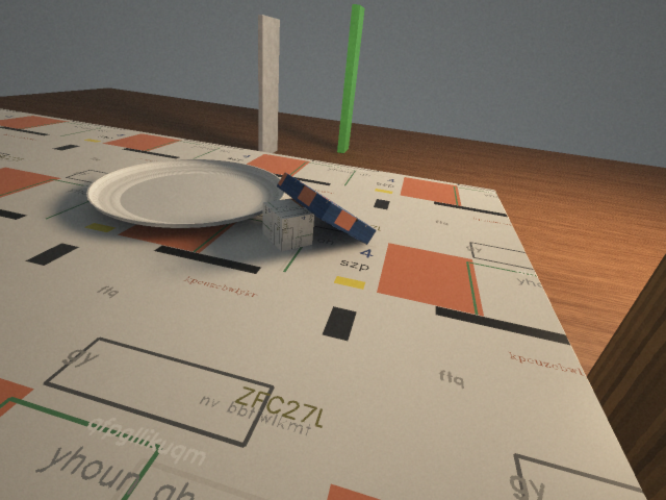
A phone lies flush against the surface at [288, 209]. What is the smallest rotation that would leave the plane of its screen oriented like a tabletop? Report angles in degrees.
roughly 0°
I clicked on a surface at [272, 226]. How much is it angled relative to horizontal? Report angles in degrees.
roughly 90°
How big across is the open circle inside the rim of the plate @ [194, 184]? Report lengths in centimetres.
roughly 21 centimetres
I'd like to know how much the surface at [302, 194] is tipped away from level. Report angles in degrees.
roughly 57°
